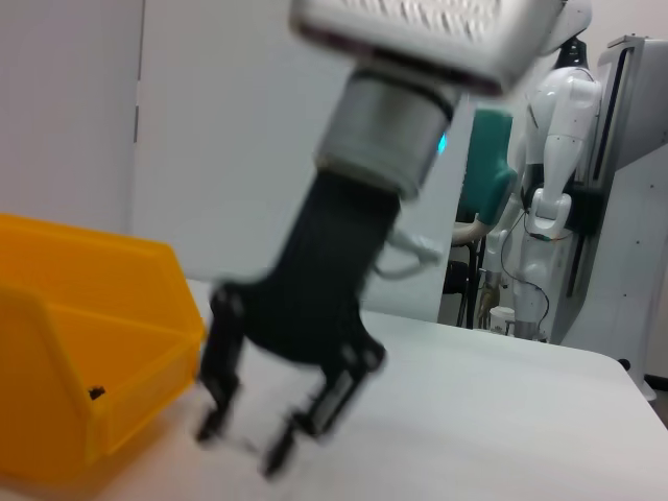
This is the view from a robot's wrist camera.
Now find how far the spot at (409,339) is from the spot at (576,252). Use millimetres.
1419mm.
Which of the two, the spot at (409,339) or the spot at (658,55), is further from the camera?
The spot at (658,55).
Camera-to-spot at (576,252) range, in millimetres?
1935mm.
Which sits in front relative to the camera, the spot at (63,219) or the spot at (493,332)?
The spot at (63,219).
So how far away from us is the spot at (515,439) in this picture, in millimetres?
495mm.
How far does the spot at (479,347) lie from the point of view of this shot, in millimetres?
690mm.
Give an estimate of the distance between the spot at (658,55) and the spot at (493,332). Use millimetres.
955mm.
